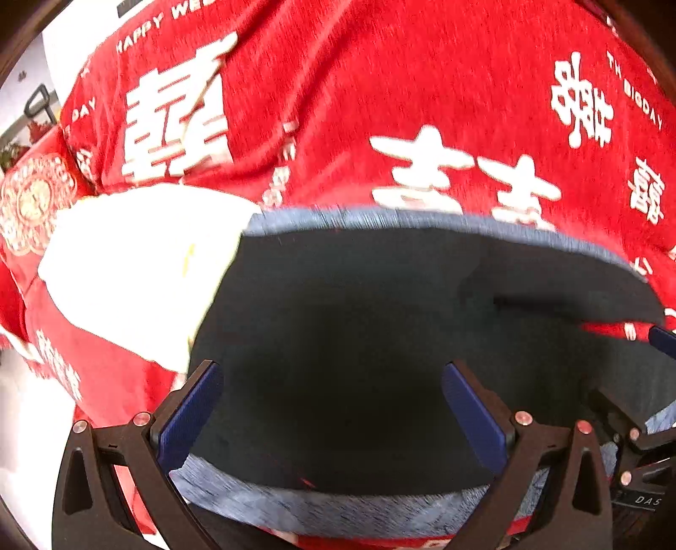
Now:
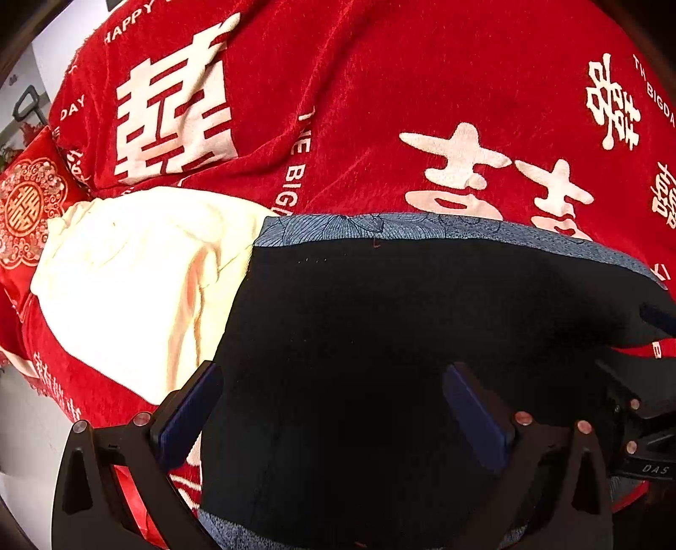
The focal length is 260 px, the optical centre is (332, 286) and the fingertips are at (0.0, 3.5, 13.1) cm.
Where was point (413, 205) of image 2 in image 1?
[380, 201]
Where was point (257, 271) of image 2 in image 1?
[243, 258]
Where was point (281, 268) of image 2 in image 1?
[263, 255]
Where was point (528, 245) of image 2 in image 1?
[480, 233]
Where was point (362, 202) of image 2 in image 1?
[335, 199]
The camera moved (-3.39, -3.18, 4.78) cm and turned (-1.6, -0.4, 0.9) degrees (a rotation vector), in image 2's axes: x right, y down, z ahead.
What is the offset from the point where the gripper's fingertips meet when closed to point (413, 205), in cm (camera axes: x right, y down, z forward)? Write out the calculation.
In image 1: (380, 201)
Lens distortion: too large to triangulate
Estimated depth ≈ 30.6 cm
Right of the camera ≈ 10.3 cm
Down from the camera ≈ -10.3 cm
Offset = (right, down, depth) − fingertips = (10.3, -10.3, 30.6) − (0.0, 3.5, 13.1) = (10.3, -13.8, 17.5) cm
Between the fingers? no
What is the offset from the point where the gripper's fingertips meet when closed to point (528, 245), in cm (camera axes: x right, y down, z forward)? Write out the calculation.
In image 1: (480, 233)
Lens distortion: too large to triangulate
Estimated depth ≈ 21.8 cm
Right of the camera ≈ 21.1 cm
Down from the camera ≈ -4.5 cm
Offset = (right, down, depth) − fingertips = (21.1, -4.5, 21.8) − (0.0, 3.5, 13.1) = (21.1, -8.0, 8.7) cm
Between the fingers? no
